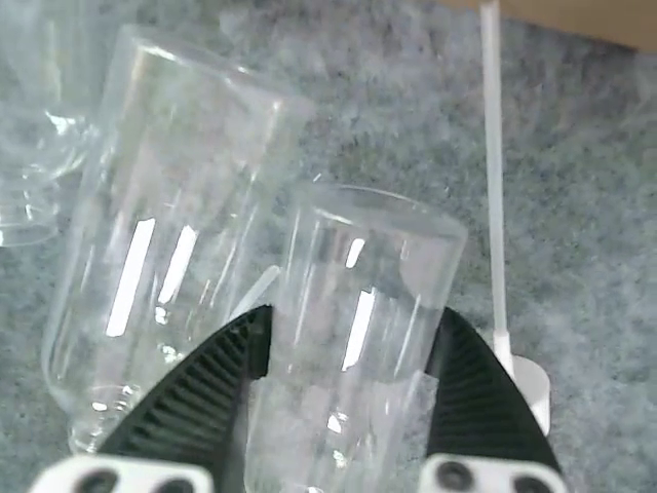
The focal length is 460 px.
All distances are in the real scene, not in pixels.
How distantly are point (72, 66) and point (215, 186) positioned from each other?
49 mm

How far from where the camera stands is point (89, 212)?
0.450 ft

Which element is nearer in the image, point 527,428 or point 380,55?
point 527,428

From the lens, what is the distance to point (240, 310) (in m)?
0.143

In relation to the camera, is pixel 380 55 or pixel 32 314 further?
pixel 32 314

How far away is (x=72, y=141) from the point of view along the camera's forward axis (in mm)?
131

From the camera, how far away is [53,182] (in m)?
0.135

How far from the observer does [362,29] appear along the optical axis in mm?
119

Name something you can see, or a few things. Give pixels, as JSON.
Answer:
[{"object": "clear uncapped bottle", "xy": [348, 278]}]

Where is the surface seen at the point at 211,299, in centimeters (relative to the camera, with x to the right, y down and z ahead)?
(-3.9, 1.6, 14.3)

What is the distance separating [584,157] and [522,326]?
51 mm

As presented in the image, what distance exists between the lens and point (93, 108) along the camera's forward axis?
0.420 ft

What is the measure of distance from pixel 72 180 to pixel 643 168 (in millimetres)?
159

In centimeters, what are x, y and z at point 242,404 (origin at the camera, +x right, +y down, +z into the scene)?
(-2.0, 3.3, 9.7)

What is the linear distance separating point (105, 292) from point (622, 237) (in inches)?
6.04

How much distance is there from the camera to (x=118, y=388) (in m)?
0.154

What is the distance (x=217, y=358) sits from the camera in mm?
105
